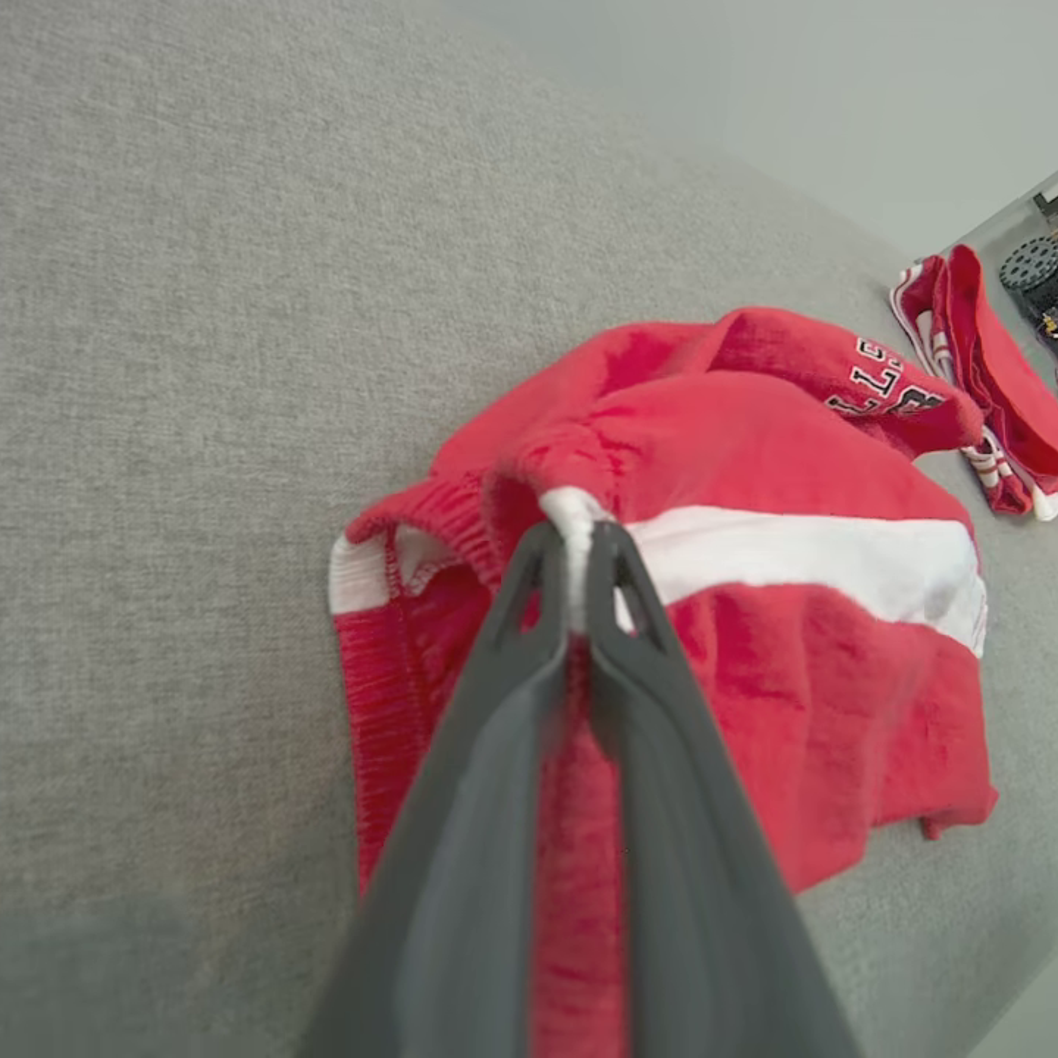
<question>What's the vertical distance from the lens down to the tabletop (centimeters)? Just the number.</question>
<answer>15.5</answer>
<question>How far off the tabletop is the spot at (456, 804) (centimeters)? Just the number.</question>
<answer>9.5</answer>
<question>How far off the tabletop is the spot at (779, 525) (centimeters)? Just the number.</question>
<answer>6.2</answer>
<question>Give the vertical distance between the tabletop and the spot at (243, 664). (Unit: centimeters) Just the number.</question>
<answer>0.0</answer>
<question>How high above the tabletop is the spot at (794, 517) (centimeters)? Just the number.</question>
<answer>6.2</answer>
